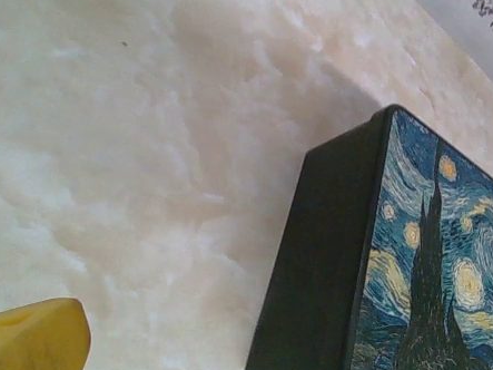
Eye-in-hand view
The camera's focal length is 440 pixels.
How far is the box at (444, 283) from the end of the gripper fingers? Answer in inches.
about 7.1 inches
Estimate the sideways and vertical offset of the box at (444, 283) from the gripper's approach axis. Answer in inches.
right by 3.2 inches / down by 4.0 inches
